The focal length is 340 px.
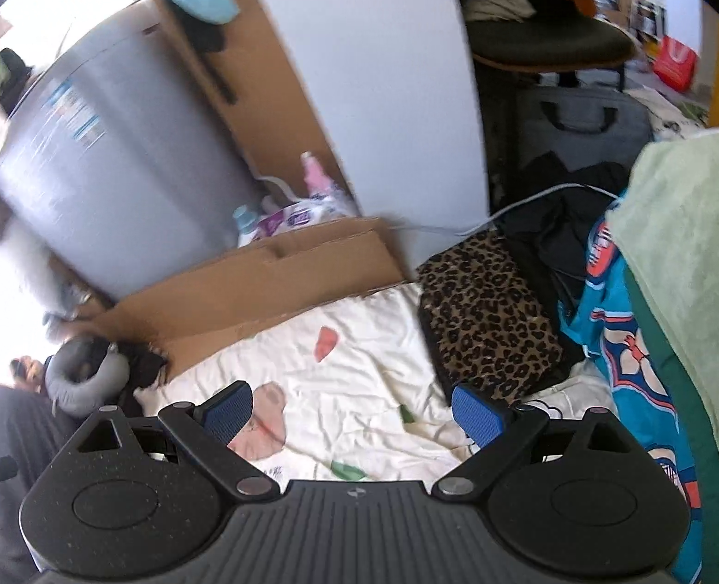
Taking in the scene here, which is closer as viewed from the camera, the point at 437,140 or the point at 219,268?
the point at 437,140

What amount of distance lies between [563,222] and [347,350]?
51.5cm

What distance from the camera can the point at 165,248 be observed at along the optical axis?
695 millimetres

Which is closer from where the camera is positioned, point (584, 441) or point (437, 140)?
point (584, 441)

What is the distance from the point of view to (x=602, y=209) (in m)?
0.557

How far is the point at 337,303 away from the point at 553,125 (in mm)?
633

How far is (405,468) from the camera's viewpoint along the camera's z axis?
1.746ft

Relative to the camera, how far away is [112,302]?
2.617 ft

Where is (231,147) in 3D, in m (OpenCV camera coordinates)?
(-0.330, -0.376, 0.796)

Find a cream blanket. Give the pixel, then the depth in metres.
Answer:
(353,385), 0.650 metres

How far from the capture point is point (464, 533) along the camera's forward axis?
0.140ft

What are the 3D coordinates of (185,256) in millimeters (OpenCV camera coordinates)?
(-401, -84, 724)

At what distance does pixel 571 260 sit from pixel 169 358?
104.8 centimetres

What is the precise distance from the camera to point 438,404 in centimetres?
57.5

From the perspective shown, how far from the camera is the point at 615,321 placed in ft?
1.175

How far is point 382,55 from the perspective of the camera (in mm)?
383

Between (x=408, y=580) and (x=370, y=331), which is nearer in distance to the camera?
(x=408, y=580)

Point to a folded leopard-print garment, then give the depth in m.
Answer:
(487, 316), 0.558 m

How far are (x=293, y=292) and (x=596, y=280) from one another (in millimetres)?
589
